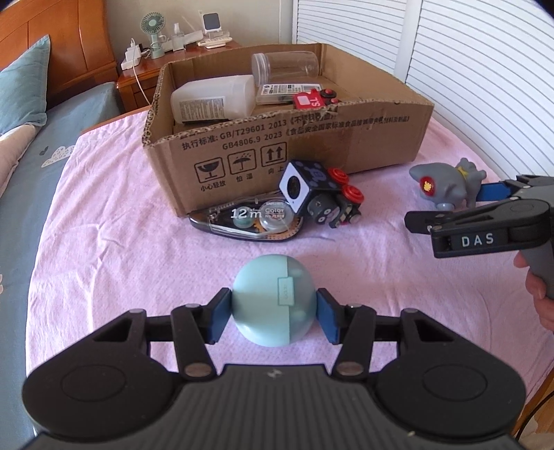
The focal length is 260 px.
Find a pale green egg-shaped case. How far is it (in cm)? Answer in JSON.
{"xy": [274, 300], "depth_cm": 13.7}
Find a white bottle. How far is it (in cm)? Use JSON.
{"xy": [211, 99], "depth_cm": 23.1}
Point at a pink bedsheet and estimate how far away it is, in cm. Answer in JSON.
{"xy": [104, 215], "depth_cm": 21.1}
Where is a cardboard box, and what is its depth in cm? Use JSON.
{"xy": [277, 152], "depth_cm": 18.5}
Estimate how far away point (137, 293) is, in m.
0.167
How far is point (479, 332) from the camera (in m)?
0.138
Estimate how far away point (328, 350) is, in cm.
14.4
